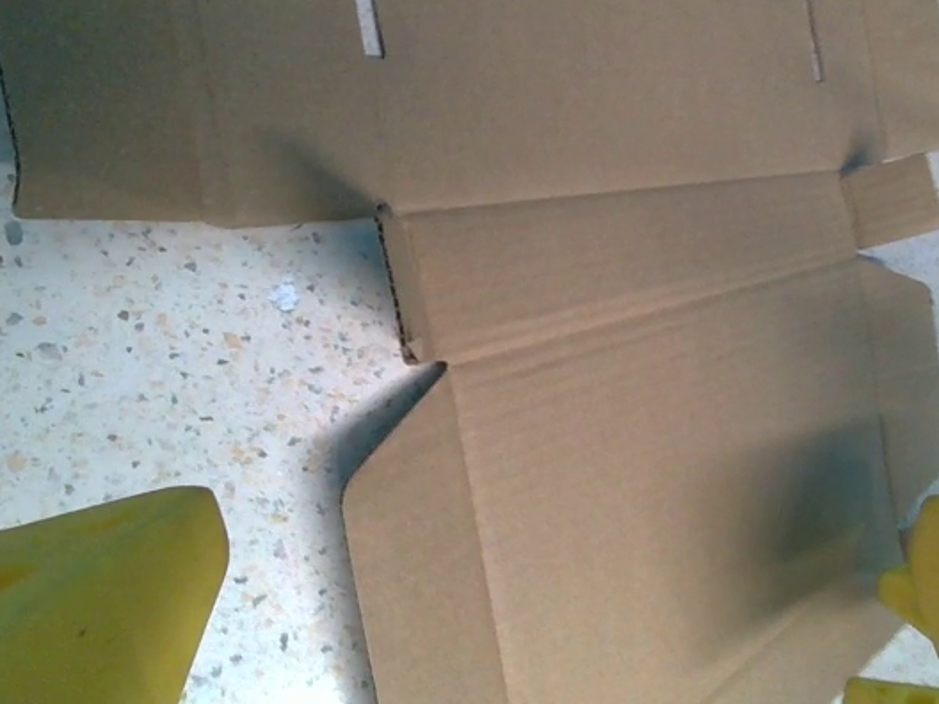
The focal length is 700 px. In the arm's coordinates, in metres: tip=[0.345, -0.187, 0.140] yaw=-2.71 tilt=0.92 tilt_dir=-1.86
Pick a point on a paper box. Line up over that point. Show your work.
Paper box: pixel (642, 438)
Spot straight below the gripper: (265, 459)
Gap right in the picture: about 0.146 m
Gap up in the picture: about 0.001 m
Picture right, in the arm's axes = (cos(yaw), sin(yaw)) = (cos(-2.71), sin(-2.71)) = (-0.908, -0.418)
Picture up, in the arm's axes = (-sin(yaw), cos(yaw)) = (0.418, -0.908)
Move = gap right * picture right + gap up * picture up = 0.146 * (-0.908, -0.418) + 0.001 * (0.418, -0.908) = (-0.132, -0.062) m
New position = tip + move = (0.345, -0.187) + (-0.132, -0.062) = (0.213, -0.249) m
Distance to move = sqrt((-0.132)^2 + (-0.062)^2) = 0.146 m
Lined up before the move (within 0.02 m)? 0.146 >= 0.02, so no
